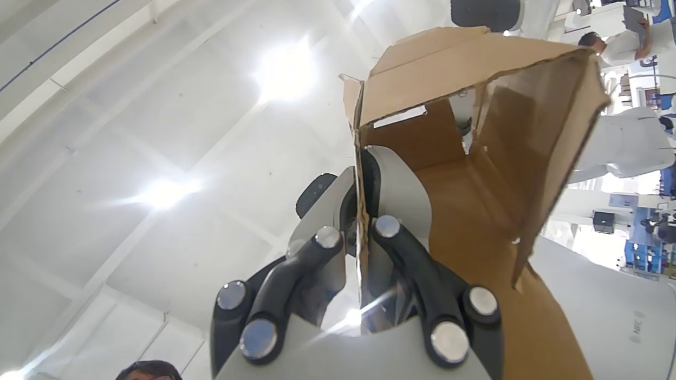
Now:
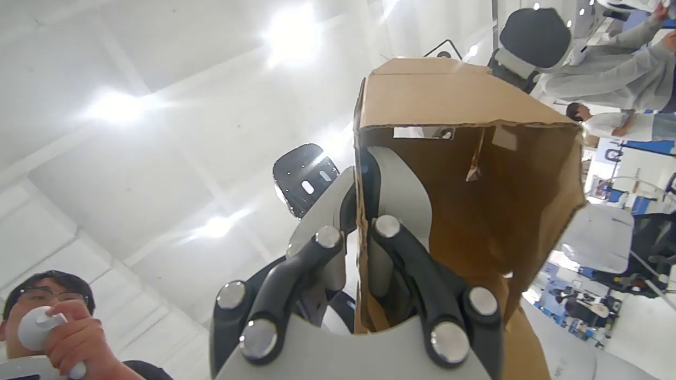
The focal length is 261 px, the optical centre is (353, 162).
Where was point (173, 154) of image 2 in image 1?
[221, 218]
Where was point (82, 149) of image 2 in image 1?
[145, 242]
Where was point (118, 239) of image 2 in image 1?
[201, 310]
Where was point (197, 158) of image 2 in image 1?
[243, 214]
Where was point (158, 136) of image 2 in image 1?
[204, 206]
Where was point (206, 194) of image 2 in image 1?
[262, 243]
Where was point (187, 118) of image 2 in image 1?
[222, 182]
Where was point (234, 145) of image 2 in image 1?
[271, 191]
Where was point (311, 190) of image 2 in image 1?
hidden
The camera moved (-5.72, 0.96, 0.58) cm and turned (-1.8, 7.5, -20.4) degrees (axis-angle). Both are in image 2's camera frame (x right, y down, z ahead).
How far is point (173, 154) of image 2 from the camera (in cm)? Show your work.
Same point in image 1: (221, 218)
Lens distortion: too large to triangulate
Estimated depth ≈ 360.5 cm
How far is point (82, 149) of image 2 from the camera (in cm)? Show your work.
Same point in image 1: (145, 242)
Lens distortion: too large to triangulate
Estimated depth ≈ 320.8 cm
